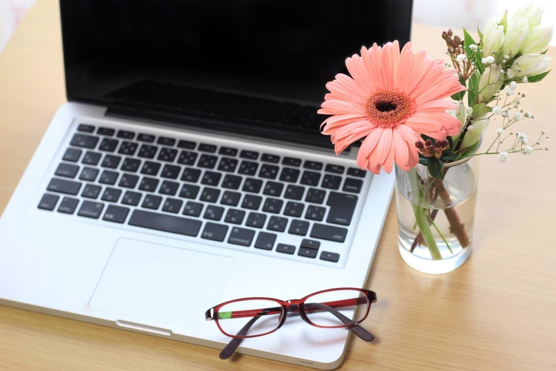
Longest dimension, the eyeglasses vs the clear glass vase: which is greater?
The eyeglasses

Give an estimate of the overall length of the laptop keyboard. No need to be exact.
About 26 centimeters

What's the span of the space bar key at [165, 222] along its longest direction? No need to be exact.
About 6 centimeters

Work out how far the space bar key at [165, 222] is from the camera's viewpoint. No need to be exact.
About 87 centimeters

